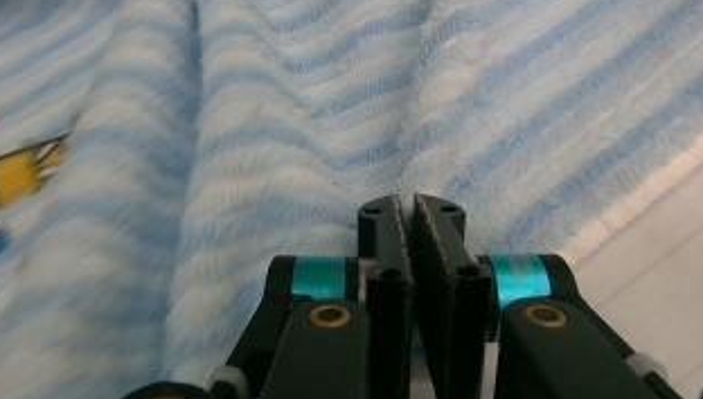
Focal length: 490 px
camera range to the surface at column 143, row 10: 169 mm
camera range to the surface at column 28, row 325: 117 mm
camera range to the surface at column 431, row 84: 133 mm
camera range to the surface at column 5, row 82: 172 mm
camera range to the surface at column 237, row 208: 110 mm
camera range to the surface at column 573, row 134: 120 mm
